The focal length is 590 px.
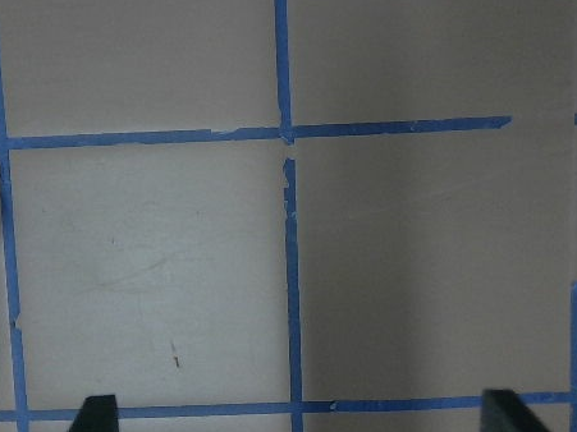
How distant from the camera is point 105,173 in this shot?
490mm

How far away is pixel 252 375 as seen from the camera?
20.46 inches

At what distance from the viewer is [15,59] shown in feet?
1.555

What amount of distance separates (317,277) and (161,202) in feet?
0.483

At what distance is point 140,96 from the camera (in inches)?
19.01

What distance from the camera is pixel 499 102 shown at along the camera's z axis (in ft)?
1.633

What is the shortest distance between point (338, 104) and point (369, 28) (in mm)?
66

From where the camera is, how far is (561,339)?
528 mm

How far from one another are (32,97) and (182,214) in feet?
0.518

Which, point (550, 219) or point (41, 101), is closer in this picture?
point (41, 101)

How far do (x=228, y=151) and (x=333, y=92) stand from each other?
0.327ft

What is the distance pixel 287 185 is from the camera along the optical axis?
49.9 centimetres

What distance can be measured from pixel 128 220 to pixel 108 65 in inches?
5.13

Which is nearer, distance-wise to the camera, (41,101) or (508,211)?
(41,101)

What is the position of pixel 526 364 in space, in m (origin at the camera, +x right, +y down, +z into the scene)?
(0.204, 0.128, 0.529)

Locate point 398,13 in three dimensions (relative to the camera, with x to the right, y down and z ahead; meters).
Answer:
(0.089, -0.165, 0.484)

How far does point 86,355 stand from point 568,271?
1.375 ft

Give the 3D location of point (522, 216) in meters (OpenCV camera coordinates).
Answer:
(0.196, 0.000, 0.512)

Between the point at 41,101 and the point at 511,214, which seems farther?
the point at 511,214

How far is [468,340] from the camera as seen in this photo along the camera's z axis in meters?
0.524

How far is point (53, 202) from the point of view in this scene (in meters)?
0.492
